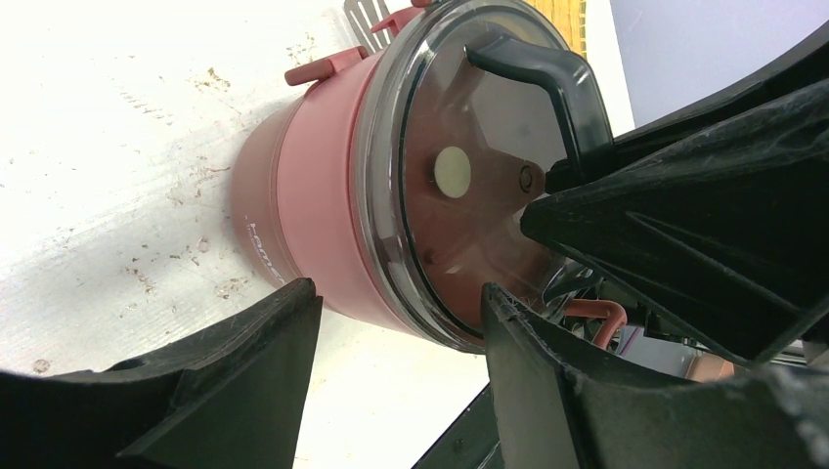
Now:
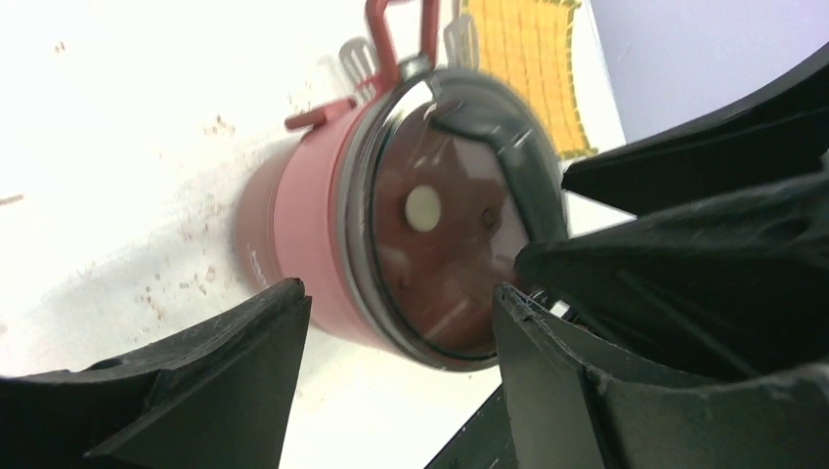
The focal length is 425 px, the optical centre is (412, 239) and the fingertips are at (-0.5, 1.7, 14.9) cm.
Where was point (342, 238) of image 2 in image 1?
[363, 205]
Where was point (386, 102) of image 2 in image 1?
[413, 32]
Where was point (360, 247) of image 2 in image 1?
[386, 216]
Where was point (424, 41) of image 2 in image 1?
out of view
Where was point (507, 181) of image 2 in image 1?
[564, 128]
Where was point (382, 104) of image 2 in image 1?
[409, 35]
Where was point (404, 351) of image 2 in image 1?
[424, 329]
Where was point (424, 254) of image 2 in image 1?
[454, 223]
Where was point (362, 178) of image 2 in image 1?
[388, 132]
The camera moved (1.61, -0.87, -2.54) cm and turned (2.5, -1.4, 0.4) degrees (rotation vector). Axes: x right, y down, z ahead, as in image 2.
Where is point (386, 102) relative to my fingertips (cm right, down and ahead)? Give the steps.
Match in image 1: (413, 32)
Lens distortion: small
With the camera's turn undone = (413, 32) rotated by (-2.5, 1.4, -0.4) degrees = (422, 54)
Disparity in y = 54 - 102 = -48 px
Pixels from centre = 54 - 239 = -185 px
Depth = (focal length * move down - pixels from centre * move ahead) / disparity = (425 * (-0.87) - (-185) * (-2.54)) / (-48) = (-369.75 - 469.9) / (-48) = -839.65 / (-48) = 17.5 cm
Right of the camera = (x - centre x) * depth / focal length = (386 - 412) * 17.5 / 425 = -1.1 cm
Down from the camera = (y - centre y) * depth / focal length = (102 - 239) * 17.5 / 425 = -5.6 cm
From the fingertips = (right, down, depth) - fingertips = (-1.1, -5.6, 17.5) - (-0.5, 1.7, 14.9) = (-0.6, -7.3, 2.6) cm
Between the fingers? no
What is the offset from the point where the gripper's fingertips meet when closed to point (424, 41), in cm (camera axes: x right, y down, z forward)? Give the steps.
Match in image 1: out of view, so can't triangulate
Estimated depth: about 18.5 cm
Right of the camera = (x - centre x) * depth / focal length = (424 - 412) * 18.5 / 425 = 0.5 cm
Down from the camera = (y - centre y) * depth / focal length = (41 - 239) * 18.5 / 425 = -8.6 cm
From the fingertips = (right, down, depth) - fingertips = (0.5, -8.6, 18.5) - (-0.5, 1.7, 14.9) = (1.0, -10.3, 3.6) cm
Between the fingers? no
